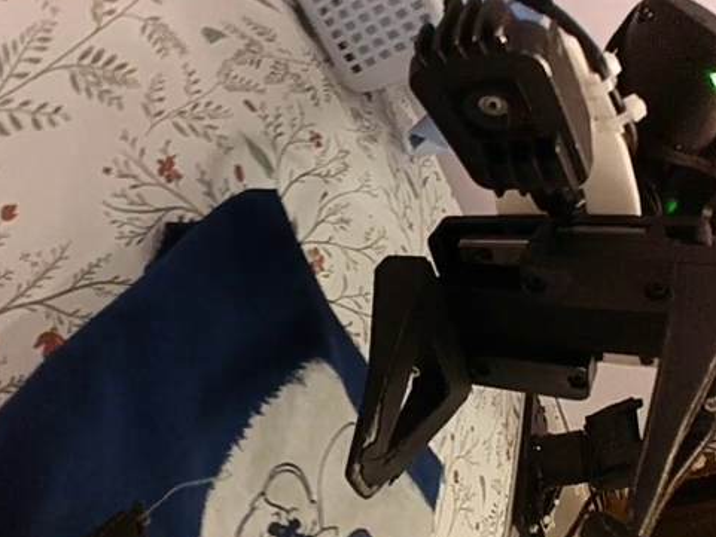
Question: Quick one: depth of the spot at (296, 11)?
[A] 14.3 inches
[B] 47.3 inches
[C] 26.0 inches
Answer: A

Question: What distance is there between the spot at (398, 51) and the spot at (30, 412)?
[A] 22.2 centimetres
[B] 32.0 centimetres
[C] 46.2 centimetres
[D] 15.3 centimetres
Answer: B

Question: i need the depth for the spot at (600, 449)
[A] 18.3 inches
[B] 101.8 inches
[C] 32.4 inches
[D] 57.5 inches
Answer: A

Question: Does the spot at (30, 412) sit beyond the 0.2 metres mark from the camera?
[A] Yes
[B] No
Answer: B

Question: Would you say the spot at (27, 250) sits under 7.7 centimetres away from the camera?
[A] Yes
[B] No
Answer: B

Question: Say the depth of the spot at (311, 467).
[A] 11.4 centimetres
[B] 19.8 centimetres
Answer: B

